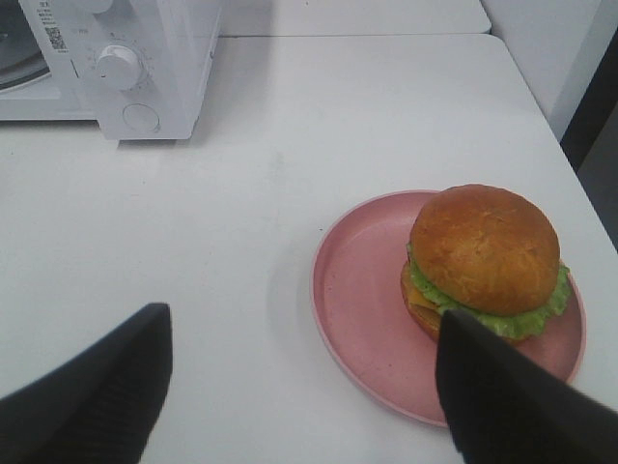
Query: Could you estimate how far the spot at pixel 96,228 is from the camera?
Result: 45.9 cm
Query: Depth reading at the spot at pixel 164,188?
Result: 49.2 cm
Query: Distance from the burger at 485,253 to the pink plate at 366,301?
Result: 11.1 cm
